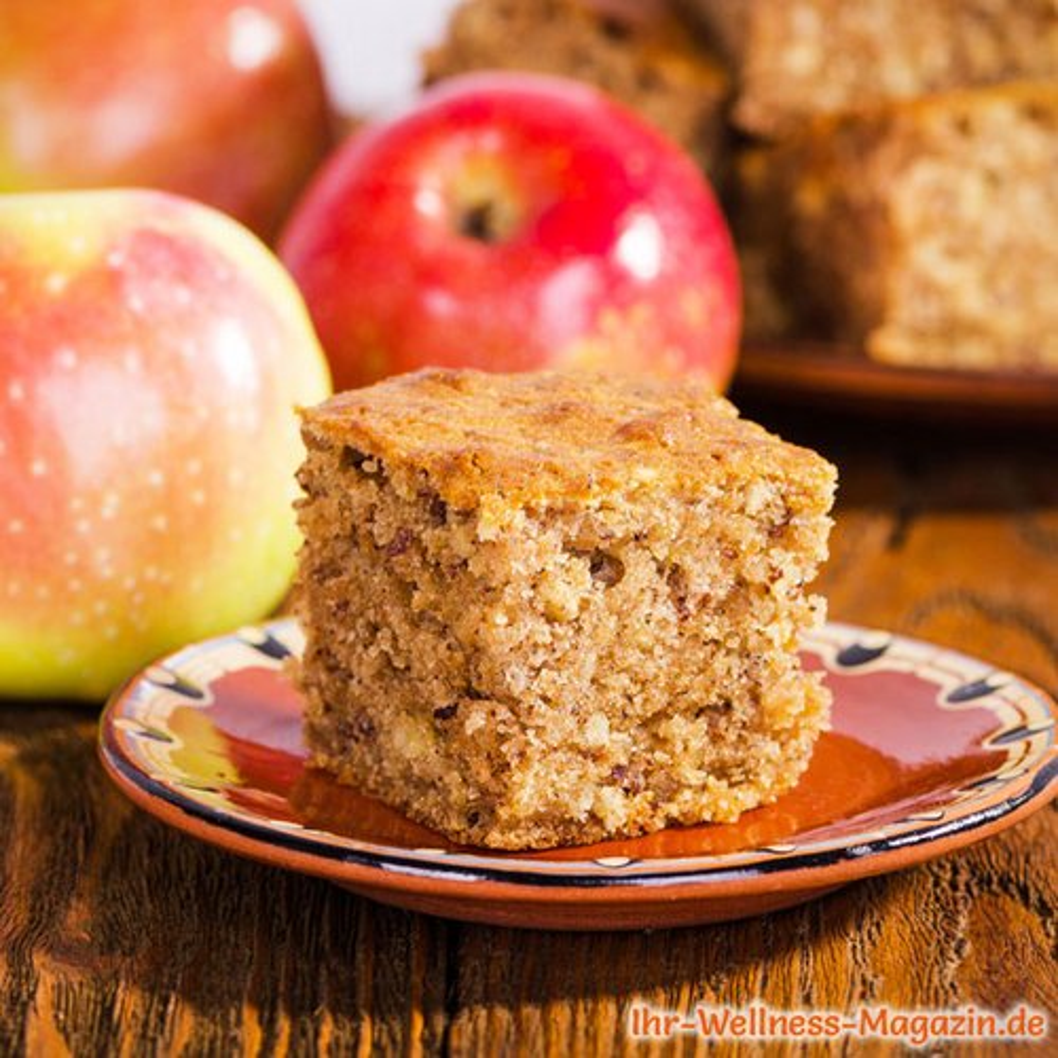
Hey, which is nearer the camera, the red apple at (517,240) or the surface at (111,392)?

The closer one is the surface at (111,392).

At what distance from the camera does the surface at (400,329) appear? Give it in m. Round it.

Estimated at 0.46 m.

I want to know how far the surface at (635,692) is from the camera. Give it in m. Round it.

It's about 0.33 m away.

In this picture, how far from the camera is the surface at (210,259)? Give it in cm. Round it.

It's roughly 41 cm from the lens.

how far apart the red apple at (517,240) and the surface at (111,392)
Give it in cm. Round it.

I'd say 10 cm.

